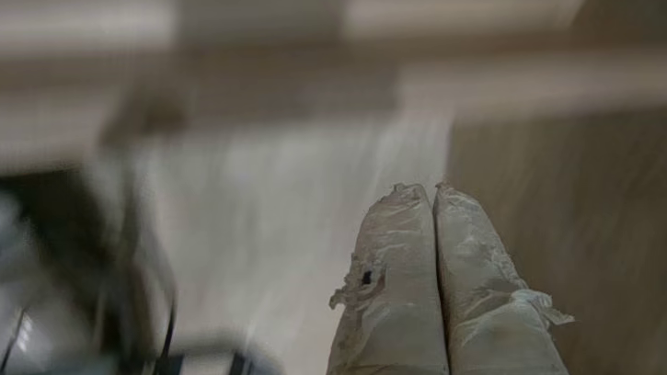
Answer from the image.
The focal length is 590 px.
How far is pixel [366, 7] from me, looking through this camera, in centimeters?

Somewhere near 34.5 cm.

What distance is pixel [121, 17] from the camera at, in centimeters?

Around 32.0 cm.

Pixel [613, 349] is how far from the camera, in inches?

It's roughly 20.7 in from the lens.

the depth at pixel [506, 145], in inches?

Its depth is about 27.5 in.

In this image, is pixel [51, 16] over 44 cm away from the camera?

No

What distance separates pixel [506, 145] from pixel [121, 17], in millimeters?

Somewhere around 493 mm.

